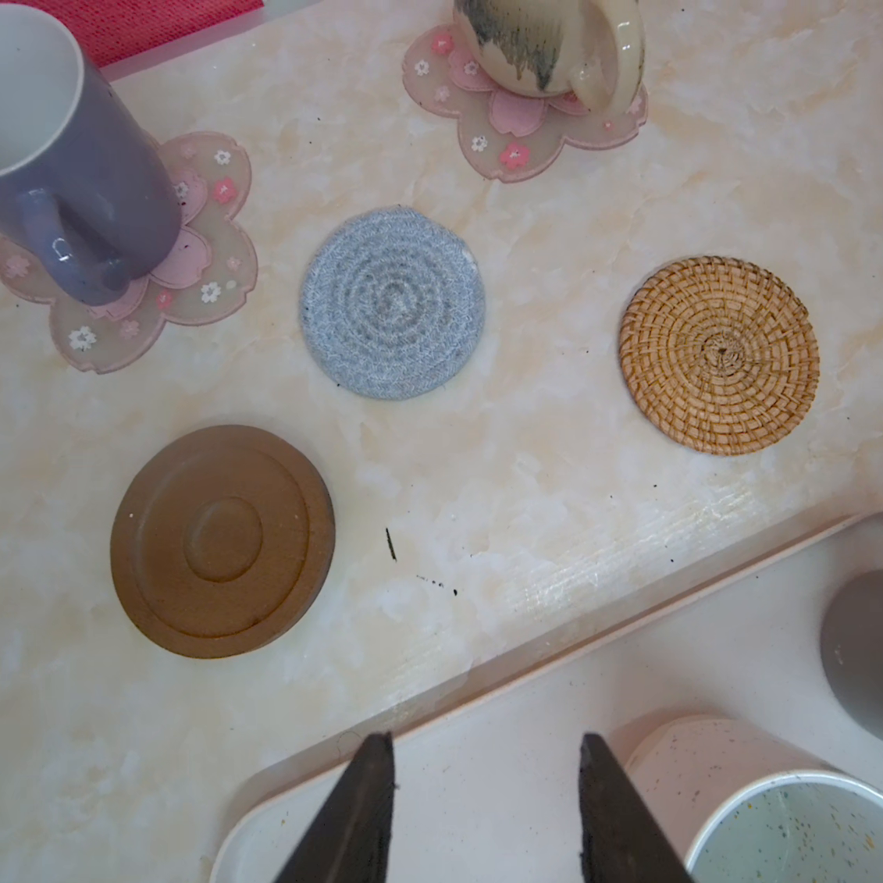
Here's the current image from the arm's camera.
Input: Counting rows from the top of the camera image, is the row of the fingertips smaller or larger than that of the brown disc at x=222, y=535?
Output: Larger
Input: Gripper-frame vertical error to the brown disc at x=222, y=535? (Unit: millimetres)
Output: 65 millimetres down
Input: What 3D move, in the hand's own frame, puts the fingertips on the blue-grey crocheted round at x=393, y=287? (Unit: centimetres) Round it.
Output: 5 centimetres left, 4 centimetres up, 24 centimetres forward
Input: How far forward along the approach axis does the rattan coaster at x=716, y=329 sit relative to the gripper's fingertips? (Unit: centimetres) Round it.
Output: 22 centimetres
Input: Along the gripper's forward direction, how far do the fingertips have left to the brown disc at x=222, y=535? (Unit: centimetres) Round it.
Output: 16 centimetres
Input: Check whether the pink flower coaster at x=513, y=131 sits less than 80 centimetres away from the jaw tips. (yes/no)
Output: Yes
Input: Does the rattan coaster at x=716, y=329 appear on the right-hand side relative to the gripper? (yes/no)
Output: Yes
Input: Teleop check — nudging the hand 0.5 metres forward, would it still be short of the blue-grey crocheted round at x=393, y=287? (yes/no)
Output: No
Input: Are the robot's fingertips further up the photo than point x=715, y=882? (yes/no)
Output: Yes
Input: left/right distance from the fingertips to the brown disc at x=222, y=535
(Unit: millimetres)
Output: 130 millimetres left
